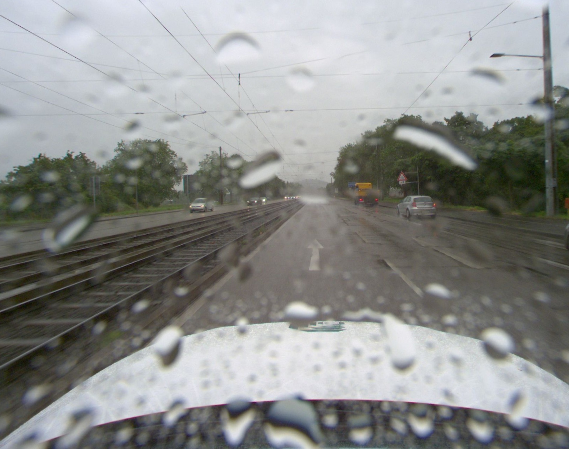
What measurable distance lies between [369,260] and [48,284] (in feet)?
20.6

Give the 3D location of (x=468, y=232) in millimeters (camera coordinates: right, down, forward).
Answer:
(6978, 273, 12388)

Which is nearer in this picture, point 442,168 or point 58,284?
point 58,284

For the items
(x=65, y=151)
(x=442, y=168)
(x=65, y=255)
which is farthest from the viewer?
(x=65, y=151)

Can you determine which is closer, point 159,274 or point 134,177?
point 159,274

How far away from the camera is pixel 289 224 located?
1748 centimetres

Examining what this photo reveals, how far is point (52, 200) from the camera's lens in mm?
33526

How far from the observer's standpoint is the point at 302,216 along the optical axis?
2353 centimetres

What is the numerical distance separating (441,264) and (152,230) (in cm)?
1421

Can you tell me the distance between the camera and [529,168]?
18664 millimetres

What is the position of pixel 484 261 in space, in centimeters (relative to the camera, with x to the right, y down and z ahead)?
(434, 79, 715)

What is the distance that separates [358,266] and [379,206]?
3379 cm

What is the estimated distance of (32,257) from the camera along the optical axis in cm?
1048

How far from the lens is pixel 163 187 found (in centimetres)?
7639

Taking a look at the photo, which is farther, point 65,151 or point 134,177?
point 134,177

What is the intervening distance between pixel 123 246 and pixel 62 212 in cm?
2443

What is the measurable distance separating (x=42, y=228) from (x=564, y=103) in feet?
154

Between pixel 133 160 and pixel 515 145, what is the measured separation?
72.4m

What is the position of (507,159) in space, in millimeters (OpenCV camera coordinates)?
(12589, -3626, 17998)

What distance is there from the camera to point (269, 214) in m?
30.4

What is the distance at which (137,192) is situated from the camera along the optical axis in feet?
195

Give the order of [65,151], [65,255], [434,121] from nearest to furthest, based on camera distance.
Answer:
[65,255], [434,121], [65,151]

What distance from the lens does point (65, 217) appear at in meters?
32.7
